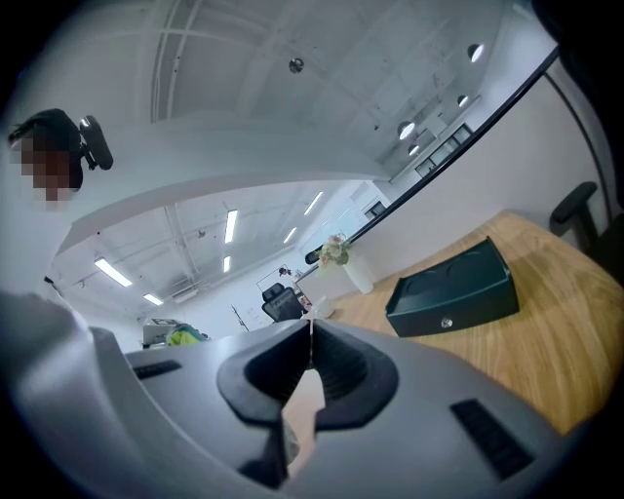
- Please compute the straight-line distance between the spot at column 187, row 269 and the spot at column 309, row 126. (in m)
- 5.112m
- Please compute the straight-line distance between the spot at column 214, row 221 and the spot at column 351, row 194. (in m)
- 4.255m
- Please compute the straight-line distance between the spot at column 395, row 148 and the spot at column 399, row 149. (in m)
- 0.155m
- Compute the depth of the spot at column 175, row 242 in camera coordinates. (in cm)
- 267.8cm
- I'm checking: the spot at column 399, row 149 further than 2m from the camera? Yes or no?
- yes
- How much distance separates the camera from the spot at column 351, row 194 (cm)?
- 479.1cm
